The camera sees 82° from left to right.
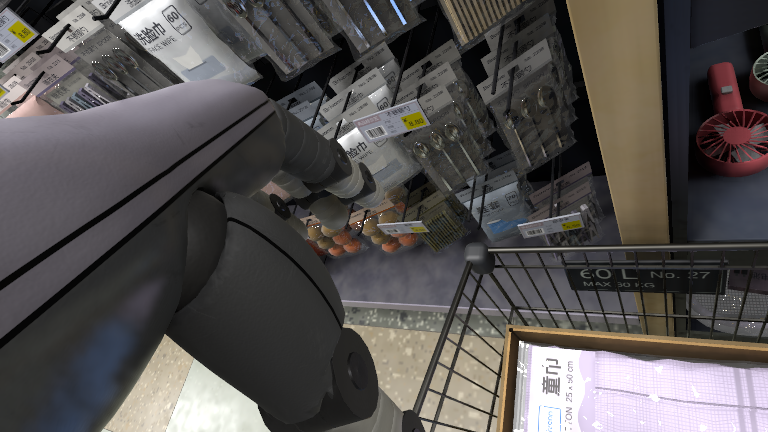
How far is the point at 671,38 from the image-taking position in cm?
30.0

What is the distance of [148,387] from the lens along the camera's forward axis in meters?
1.716

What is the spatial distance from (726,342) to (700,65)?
1.433 feet

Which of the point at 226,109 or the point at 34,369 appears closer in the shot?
the point at 34,369

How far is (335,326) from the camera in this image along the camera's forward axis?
0.294 ft

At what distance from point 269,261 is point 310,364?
0.023 meters

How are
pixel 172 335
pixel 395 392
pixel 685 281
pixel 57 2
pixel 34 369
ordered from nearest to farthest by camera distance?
pixel 34 369 < pixel 172 335 < pixel 685 281 < pixel 57 2 < pixel 395 392

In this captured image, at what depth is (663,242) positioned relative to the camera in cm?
48.6

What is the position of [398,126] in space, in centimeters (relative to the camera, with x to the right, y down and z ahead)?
(1.9, -11.5, 56.6)

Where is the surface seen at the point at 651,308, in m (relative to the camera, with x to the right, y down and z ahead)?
(0.400, 0.138, 0.662)

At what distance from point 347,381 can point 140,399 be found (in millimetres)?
1978

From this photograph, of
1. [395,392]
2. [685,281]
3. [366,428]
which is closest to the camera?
[366,428]

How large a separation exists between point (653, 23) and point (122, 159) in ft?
0.995

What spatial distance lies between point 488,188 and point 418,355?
575mm

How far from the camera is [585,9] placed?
267 mm

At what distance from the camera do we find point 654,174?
388 millimetres

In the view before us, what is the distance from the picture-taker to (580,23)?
275 millimetres

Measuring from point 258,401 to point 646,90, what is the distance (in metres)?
0.329

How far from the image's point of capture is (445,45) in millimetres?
647

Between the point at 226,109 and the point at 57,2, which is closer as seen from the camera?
the point at 226,109

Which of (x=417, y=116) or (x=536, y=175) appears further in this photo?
(x=536, y=175)

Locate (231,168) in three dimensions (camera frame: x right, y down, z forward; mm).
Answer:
(-31, -10, 89)

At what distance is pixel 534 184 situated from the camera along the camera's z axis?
45.38 inches
